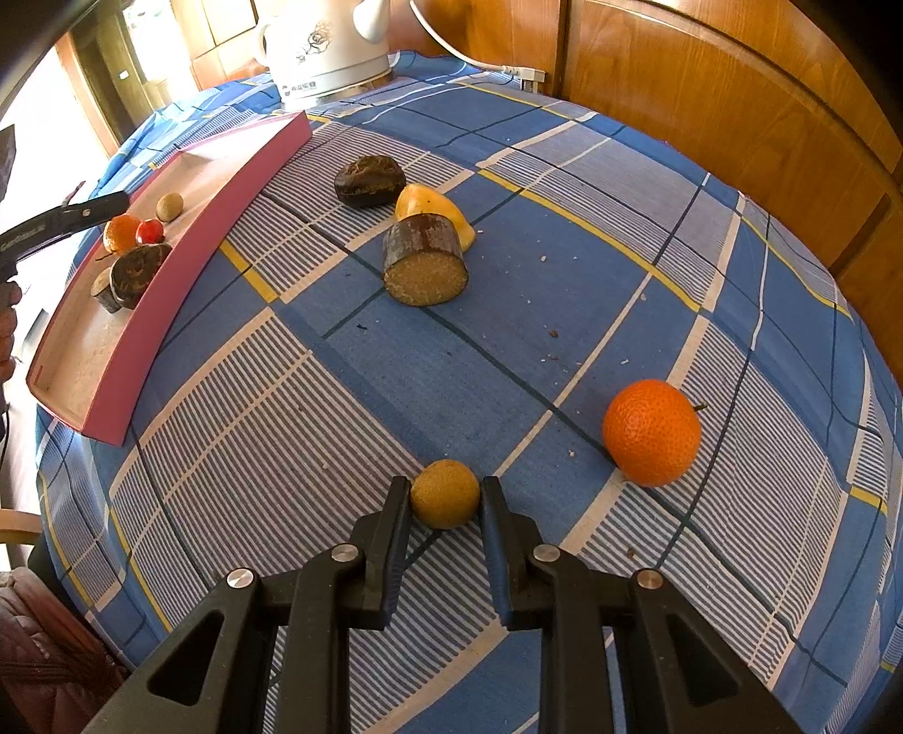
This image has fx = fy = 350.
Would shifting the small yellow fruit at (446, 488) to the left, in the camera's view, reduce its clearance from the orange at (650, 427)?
no
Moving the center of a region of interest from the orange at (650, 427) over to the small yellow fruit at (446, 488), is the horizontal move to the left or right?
left
